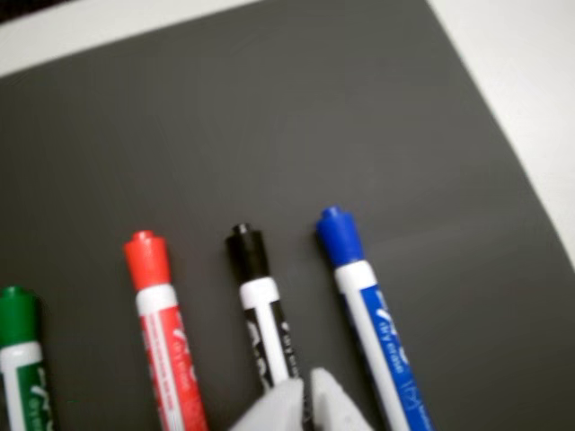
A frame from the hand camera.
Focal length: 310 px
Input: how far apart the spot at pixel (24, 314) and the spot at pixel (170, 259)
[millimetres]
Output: 74 mm
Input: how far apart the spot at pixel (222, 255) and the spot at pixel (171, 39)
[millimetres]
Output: 144 mm
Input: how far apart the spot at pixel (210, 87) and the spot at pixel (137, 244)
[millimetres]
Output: 104 mm
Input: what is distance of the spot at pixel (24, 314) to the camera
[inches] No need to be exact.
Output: 6 in
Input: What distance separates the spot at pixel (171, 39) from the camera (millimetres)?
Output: 201 mm
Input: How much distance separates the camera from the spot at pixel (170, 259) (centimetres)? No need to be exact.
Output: 17 cm
